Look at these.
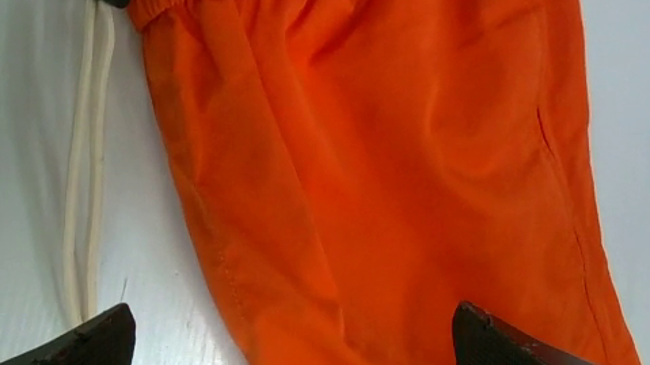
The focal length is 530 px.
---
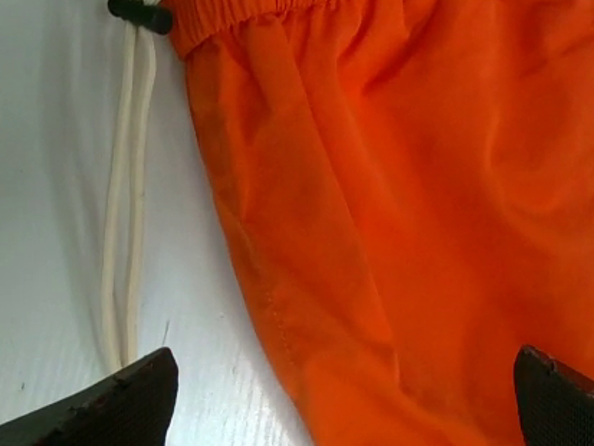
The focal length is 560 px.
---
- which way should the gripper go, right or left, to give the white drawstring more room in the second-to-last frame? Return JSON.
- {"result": "right"}
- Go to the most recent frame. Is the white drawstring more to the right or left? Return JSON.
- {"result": "left"}
